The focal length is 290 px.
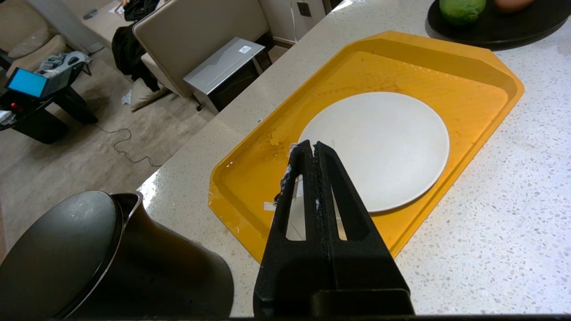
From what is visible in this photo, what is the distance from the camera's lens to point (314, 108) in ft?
1.600

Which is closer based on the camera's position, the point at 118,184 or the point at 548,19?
the point at 548,19

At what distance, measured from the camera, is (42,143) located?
228.5 cm

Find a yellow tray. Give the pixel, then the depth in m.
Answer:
(469, 75), 0.419 m

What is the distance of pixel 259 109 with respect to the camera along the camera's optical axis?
0.534 meters

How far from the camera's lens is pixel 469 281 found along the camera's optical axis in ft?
0.920

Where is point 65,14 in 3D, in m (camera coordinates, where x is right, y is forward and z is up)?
(-2.082, 2.654, 1.420)

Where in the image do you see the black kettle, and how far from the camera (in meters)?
[89,263], 0.214 meters

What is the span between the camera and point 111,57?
282.5 cm

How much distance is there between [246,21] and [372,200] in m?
1.740

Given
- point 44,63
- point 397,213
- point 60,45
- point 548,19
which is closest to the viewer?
point 397,213

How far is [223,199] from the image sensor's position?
40.1cm

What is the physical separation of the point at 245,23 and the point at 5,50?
2421 millimetres

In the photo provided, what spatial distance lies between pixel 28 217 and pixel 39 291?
2151mm

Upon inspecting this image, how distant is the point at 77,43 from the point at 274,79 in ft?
10.554

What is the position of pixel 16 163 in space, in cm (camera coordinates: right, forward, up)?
(-213.9, 223.2, 1.6)

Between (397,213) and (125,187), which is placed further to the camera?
(125,187)

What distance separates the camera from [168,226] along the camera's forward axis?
44.7cm

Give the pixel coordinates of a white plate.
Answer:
(379,146)

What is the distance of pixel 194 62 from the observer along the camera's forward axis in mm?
1729
